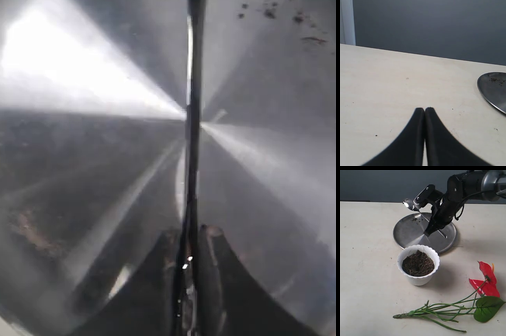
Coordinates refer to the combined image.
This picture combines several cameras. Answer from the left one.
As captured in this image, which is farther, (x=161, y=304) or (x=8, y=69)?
(x=8, y=69)

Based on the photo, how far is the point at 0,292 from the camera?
0.631 feet

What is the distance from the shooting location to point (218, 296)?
0.079m

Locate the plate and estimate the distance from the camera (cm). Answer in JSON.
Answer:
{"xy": [62, 138], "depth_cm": 20.6}

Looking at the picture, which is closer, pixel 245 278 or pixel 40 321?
pixel 245 278

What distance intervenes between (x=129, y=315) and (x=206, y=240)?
0.125 feet

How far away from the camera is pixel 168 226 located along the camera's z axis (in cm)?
20.8

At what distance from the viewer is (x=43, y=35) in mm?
206

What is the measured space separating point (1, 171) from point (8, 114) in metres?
0.029

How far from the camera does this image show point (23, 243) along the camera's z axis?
0.198m

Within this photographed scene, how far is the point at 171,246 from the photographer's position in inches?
4.01

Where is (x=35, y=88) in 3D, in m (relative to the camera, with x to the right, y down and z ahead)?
(-0.069, -0.042, 0.205)

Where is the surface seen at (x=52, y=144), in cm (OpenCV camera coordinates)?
(-6.0, -1.2, 20.5)

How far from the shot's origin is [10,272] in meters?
0.194

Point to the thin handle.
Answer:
(191, 122)

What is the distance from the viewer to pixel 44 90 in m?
0.206

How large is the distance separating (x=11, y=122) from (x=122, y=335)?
0.535 feet

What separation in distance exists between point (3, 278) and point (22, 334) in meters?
0.028

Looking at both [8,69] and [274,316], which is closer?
[274,316]
